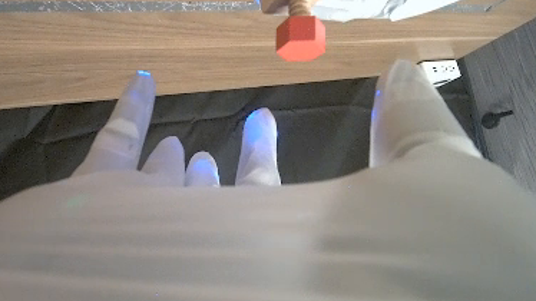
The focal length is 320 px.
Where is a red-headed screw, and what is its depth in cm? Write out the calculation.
Location: (298, 35)
Endpoints: (281, 25), (323, 25)
Span in pixels = 323 - 281 = 42 px
True span ≈ 2.1 cm
Distance = focal length · true span / span in pixels = 320 · 2.1 / 42 = 16.0 cm
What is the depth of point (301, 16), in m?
0.162
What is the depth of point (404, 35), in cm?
64.5
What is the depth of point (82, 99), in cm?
56.4
